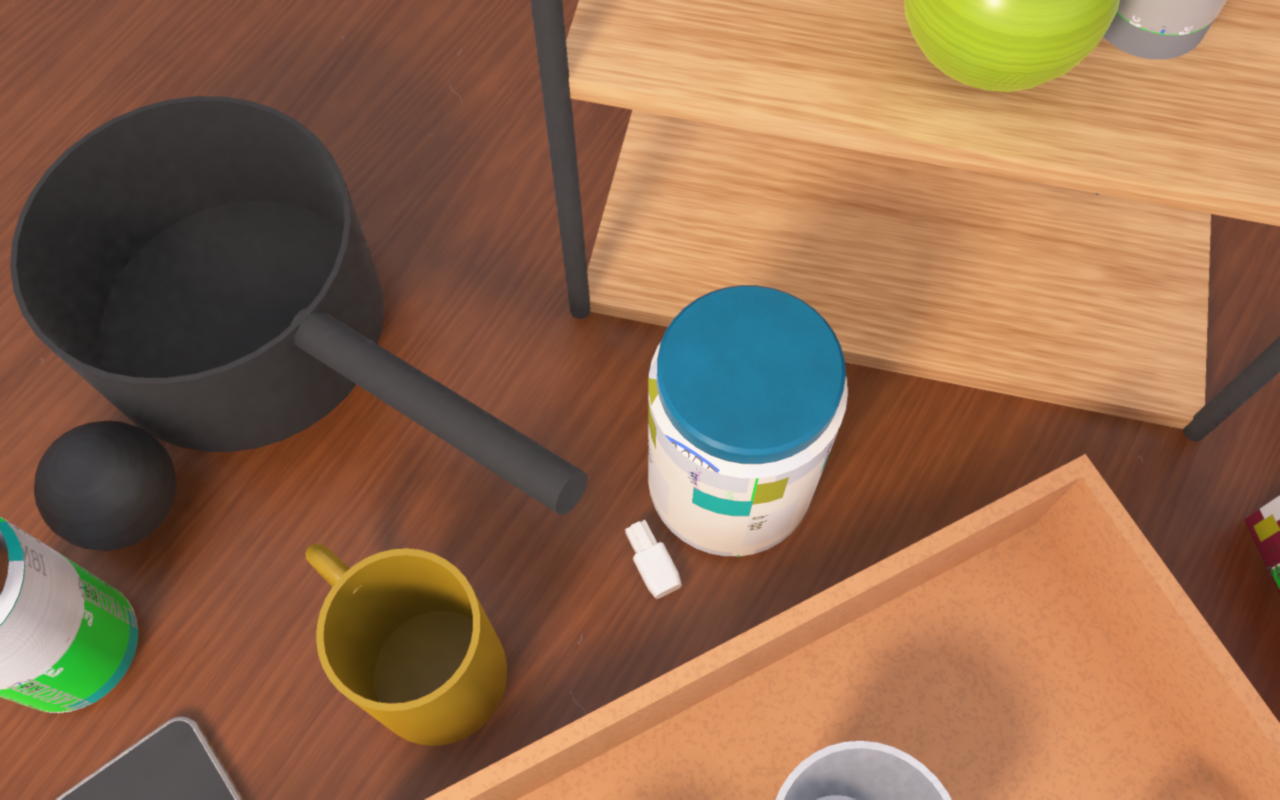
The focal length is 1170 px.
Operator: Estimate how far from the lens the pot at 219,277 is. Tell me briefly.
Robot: The camera is separated from the pot at 219,277 by 68.4 centimeters.
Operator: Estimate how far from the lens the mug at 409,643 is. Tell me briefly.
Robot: The camera is separated from the mug at 409,643 by 59.5 centimeters.
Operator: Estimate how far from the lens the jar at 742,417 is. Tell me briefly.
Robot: The camera is separated from the jar at 742,417 by 49.3 centimeters.
